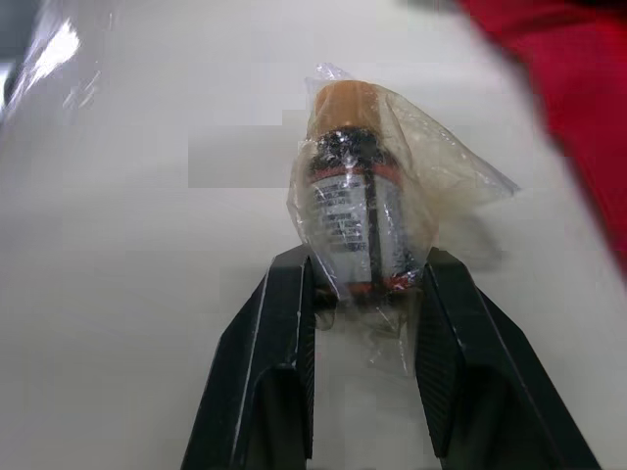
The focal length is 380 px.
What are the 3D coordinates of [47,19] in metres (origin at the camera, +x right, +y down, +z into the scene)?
(-0.122, -0.097, 0.173)

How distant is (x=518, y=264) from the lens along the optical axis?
0.12m

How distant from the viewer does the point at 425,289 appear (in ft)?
0.25

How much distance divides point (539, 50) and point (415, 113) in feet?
0.28

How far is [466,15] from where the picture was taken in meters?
0.19

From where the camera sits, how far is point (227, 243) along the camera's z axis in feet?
0.41

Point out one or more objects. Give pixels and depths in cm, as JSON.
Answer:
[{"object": "small plastic-wrapped bottle", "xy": [355, 210], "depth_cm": 8.1}]

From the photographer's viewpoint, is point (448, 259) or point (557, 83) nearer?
point (448, 259)

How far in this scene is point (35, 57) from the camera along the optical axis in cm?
16.2

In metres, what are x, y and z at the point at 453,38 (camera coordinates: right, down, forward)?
(0.065, -0.091, 0.179)

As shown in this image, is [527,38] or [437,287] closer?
[437,287]

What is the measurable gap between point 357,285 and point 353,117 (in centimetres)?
4.3

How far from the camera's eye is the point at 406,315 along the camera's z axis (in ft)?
0.26

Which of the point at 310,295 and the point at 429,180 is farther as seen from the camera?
the point at 429,180

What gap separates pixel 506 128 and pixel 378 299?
0.374ft

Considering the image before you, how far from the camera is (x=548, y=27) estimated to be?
15.7 cm

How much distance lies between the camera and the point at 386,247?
0.08 meters
